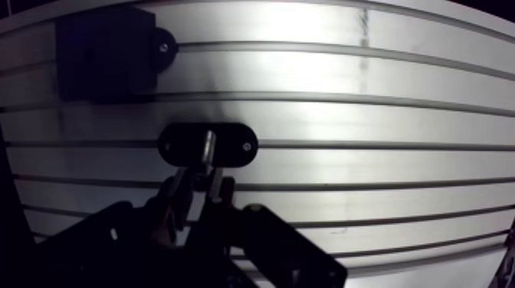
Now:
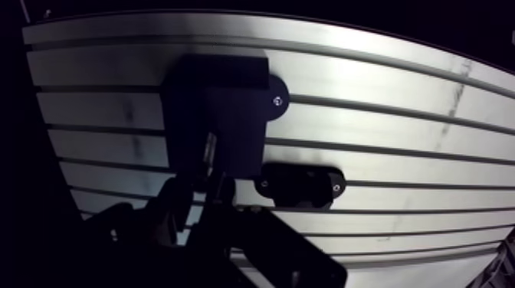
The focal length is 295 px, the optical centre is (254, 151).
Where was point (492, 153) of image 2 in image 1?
[444, 94]
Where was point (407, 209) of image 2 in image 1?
[356, 182]
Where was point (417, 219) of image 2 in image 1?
[376, 198]
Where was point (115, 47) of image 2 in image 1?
[48, 29]
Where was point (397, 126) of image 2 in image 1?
[300, 64]
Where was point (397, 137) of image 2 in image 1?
[305, 78]
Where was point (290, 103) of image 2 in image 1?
[180, 54]
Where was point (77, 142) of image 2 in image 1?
[18, 123]
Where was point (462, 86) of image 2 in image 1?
[364, 10]
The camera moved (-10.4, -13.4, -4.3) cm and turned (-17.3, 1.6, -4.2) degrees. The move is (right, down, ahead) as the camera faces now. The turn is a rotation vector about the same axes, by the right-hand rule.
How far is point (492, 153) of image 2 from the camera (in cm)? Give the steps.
Same point in image 1: (444, 94)
Lens distortion: too large to triangulate
Depth ≈ 30.1 cm
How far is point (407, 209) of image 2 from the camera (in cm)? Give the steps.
Same point in image 1: (356, 182)
Lens distortion: too large to triangulate
Depth ≈ 36.1 cm
